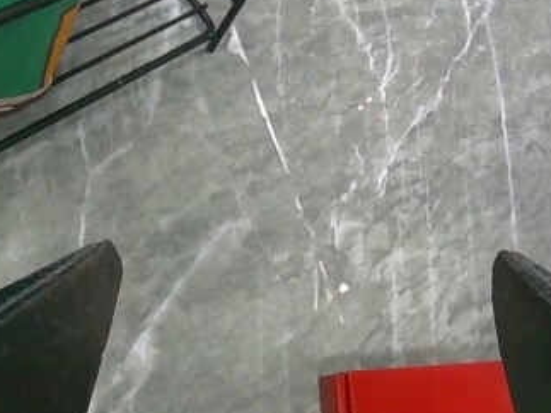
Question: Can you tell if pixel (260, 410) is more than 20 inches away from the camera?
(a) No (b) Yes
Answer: a

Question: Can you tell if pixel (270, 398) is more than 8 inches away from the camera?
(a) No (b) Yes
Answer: b

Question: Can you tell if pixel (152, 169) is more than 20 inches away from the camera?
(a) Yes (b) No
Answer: b

